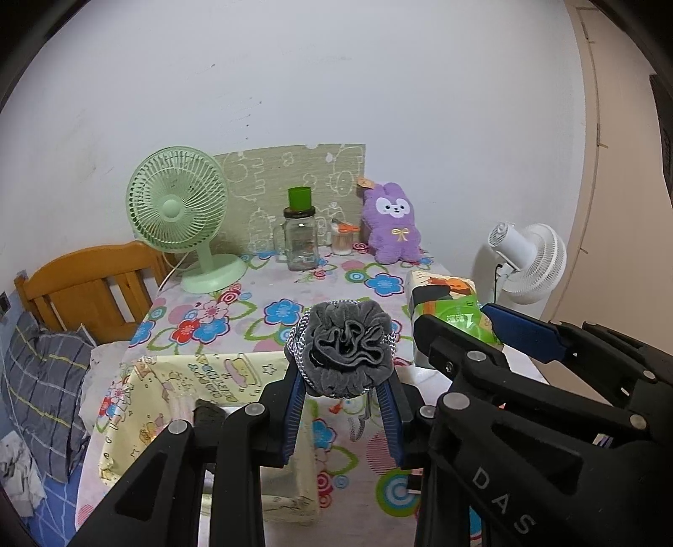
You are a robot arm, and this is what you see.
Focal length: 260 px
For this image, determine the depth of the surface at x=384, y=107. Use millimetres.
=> 546 mm from the camera.
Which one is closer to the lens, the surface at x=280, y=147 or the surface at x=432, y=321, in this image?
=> The surface at x=432, y=321 is closer to the camera.
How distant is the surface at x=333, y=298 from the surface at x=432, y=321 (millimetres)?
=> Looks like 396 mm.
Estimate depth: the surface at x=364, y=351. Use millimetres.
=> I'd say 96 mm.
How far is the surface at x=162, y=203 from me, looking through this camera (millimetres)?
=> About 362 mm from the camera.
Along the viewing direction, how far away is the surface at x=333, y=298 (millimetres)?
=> The camera is 505 mm from the surface at x=333, y=298.
